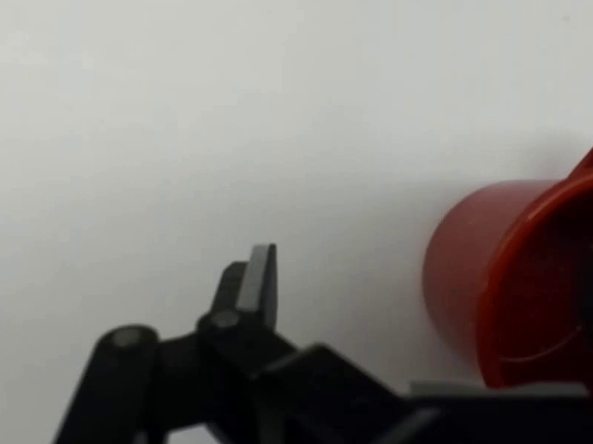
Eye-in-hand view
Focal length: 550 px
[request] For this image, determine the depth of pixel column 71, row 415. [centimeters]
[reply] 8.9
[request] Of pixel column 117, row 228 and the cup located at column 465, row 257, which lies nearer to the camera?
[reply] cup located at column 465, row 257
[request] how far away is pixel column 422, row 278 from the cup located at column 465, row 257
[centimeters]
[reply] 5.3
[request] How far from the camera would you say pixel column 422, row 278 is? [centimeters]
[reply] 23.2
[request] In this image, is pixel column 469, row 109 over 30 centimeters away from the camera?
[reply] no
